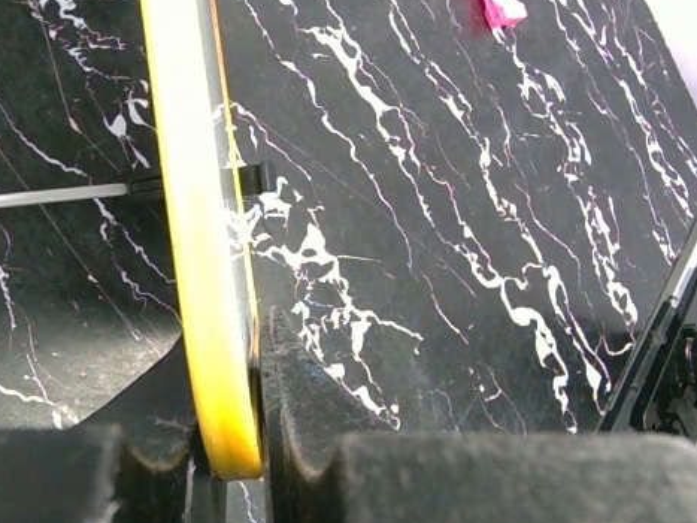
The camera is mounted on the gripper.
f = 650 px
> Estimate the true distance between the point at (x=588, y=56) and the point at (x=661, y=97).
A. 122 mm B. 63 mm
A. 122 mm
> Work out how far the point at (x=396, y=414) is from the camera's viewpoint.
A. 1546 mm B. 730 mm C. 345 mm D. 163 mm
C. 345 mm
> Guess how far the point at (x=123, y=325) is from the lens.
A. 450 mm B. 811 mm C. 249 mm
C. 249 mm
> Is it more than 900 mm from the camera to the point at (x=588, y=56)?
A. Yes B. No
B. No
> Compare the point at (x=661, y=97) with the point at (x=482, y=15): which one is closer to the camera?
A. the point at (x=661, y=97) B. the point at (x=482, y=15)
B. the point at (x=482, y=15)
> Let me check the distance from the point at (x=96, y=287) to the point at (x=482, y=15).
A. 641 mm B. 334 mm
B. 334 mm
> What's the range from the camera to the point at (x=563, y=308)?
A. 298 mm B. 464 mm
B. 464 mm
> Determine the distance from the point at (x=563, y=308) to the point at (x=396, y=414).
A. 103 mm B. 176 mm
B. 176 mm
